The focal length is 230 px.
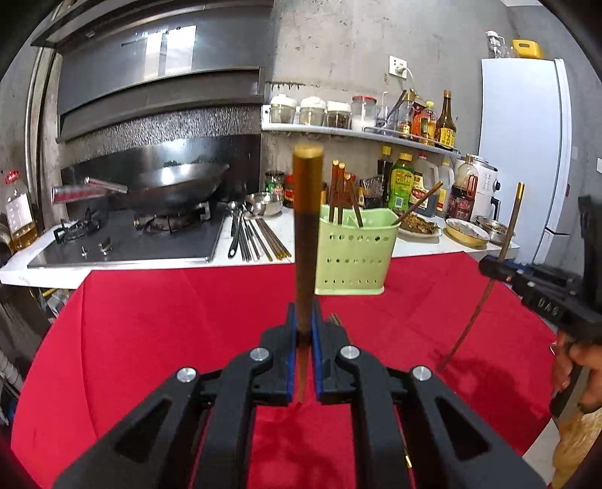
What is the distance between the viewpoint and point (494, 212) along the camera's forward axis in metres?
0.751

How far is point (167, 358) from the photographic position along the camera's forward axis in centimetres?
24.2

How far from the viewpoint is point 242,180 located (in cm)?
78.2

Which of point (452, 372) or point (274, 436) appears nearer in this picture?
point (274, 436)

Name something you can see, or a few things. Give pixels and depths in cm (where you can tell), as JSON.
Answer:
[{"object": "gas stove", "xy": [124, 241], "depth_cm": 49.5}, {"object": "red tablecloth", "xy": [181, 320], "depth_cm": 30.5}, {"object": "brown chopstick", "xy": [307, 241]}, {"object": "green utensil holder", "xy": [356, 256], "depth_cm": 35.7}, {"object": "wok", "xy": [177, 190], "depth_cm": 45.2}, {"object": "white refrigerator", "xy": [523, 151]}]

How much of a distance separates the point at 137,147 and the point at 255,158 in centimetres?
45.9

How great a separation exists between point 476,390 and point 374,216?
338 millimetres

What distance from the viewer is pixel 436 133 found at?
716 millimetres

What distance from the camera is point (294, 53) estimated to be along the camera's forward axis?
23.04 inches

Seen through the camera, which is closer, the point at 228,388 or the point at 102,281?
the point at 228,388

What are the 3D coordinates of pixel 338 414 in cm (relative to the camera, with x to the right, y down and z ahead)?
(4.1, 17.2, 20.2)

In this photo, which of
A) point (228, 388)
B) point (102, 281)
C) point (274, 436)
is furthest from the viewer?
point (102, 281)

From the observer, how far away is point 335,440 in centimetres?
17.5

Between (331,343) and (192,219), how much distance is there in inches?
24.31

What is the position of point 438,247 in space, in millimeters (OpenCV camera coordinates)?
(404, -18, 596)

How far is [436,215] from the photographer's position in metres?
0.880

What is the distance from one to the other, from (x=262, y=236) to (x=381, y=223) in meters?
0.308

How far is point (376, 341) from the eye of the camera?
0.298m
